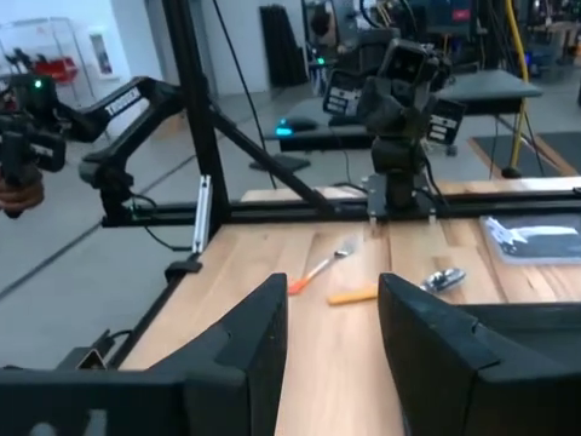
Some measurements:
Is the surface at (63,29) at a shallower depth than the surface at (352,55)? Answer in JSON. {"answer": false}
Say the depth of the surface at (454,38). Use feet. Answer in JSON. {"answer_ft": 3.5}
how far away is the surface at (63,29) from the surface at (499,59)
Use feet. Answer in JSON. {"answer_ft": 15.7}
